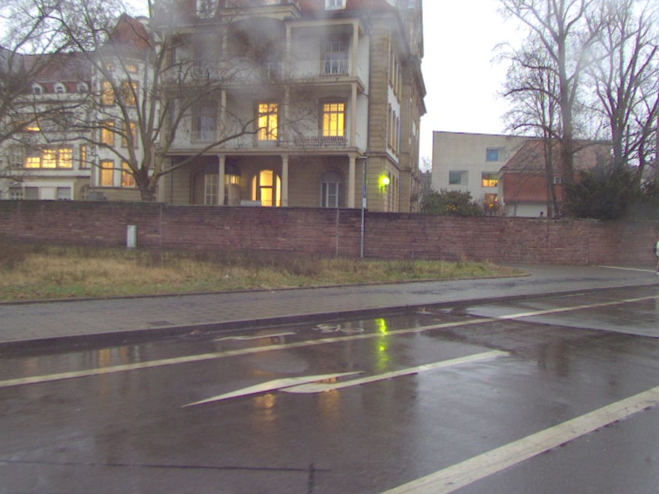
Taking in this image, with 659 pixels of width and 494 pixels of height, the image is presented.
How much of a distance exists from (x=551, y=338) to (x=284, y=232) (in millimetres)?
21596

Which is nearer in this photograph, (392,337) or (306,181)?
(392,337)

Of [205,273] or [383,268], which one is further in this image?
[383,268]

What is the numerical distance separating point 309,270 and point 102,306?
7950mm

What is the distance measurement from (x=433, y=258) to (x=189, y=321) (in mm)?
17341

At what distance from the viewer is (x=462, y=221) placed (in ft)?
100

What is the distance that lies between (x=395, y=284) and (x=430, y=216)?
1426cm

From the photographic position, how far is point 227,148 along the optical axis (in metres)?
41.2

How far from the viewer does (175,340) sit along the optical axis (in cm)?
874

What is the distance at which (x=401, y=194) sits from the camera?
53.2 meters

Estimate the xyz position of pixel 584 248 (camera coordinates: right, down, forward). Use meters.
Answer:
(12.77, 0.06, 32.54)

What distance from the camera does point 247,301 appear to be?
40.3ft

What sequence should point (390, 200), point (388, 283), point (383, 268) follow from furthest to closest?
1. point (390, 200)
2. point (383, 268)
3. point (388, 283)

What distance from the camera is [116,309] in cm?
1044

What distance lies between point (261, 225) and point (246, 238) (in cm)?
104

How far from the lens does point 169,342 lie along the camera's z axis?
8.61m

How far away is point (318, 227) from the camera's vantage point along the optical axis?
30.4 meters

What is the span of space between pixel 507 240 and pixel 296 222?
10338 millimetres

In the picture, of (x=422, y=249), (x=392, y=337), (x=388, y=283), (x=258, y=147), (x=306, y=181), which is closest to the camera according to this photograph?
(x=392, y=337)

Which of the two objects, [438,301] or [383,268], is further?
[383,268]

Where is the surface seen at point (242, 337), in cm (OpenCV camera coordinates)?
(-127, 127, 910)

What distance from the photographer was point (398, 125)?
5198cm

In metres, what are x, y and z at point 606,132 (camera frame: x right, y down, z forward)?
(14.78, -5.89, 34.67)
